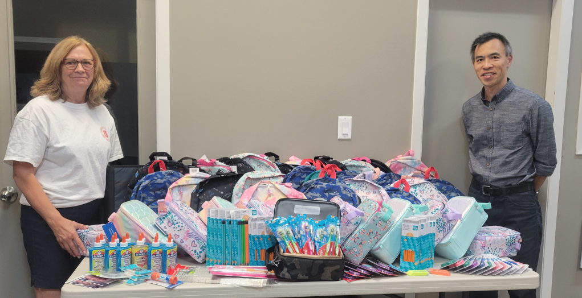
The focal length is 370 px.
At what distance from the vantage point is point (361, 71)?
273 cm

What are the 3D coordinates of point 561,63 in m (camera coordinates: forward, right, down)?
(2.84, 2.10, -0.66)

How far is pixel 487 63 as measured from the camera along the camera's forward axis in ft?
8.03

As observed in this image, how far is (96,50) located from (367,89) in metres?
1.91

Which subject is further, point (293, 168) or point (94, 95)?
point (293, 168)

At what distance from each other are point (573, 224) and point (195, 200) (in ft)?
9.90

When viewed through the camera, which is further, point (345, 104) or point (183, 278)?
point (345, 104)

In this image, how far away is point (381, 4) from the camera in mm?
2697

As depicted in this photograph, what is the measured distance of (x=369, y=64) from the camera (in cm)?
273

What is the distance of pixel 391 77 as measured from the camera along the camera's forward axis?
2758 mm

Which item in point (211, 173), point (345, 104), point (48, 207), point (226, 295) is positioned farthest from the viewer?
point (345, 104)

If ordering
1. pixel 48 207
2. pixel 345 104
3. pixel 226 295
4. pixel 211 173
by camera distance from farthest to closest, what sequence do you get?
pixel 345 104 > pixel 211 173 > pixel 48 207 > pixel 226 295

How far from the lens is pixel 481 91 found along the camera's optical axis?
105 inches

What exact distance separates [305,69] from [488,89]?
1291 mm

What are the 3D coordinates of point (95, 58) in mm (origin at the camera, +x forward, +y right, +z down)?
(2031, -1081, -499)

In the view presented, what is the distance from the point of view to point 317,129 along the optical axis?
2.72 m

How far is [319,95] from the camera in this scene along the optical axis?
2.70m

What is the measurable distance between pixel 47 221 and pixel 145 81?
1.14m

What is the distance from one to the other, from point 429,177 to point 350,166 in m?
0.54

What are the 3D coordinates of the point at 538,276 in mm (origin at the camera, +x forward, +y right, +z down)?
(1549, 1043, 537)

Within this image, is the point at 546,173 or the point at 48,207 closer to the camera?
the point at 48,207

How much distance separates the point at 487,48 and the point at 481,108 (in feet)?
1.40

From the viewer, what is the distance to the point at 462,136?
295 centimetres
